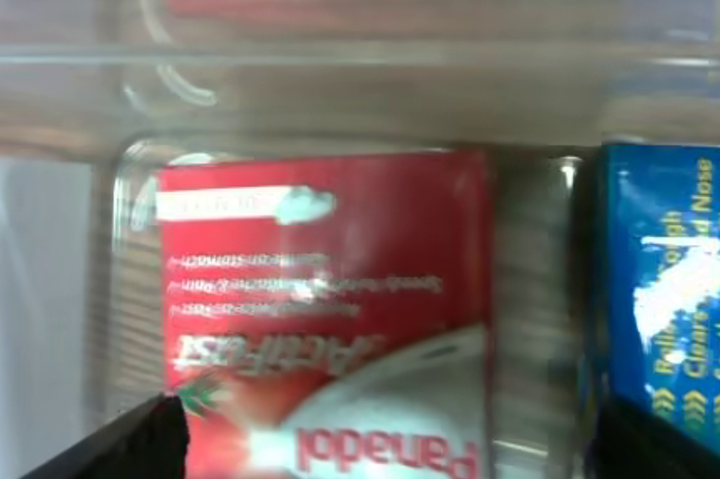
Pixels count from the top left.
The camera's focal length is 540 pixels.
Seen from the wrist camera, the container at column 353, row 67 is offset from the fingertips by 0.8 centimetres left.
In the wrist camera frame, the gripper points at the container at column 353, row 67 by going up.
